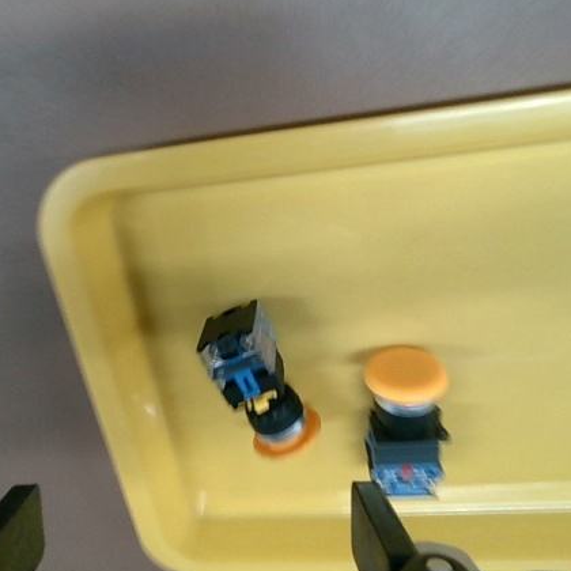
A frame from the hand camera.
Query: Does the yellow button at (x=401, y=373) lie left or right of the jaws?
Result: right
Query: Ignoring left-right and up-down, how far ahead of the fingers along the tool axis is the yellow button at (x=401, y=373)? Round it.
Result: 9 cm
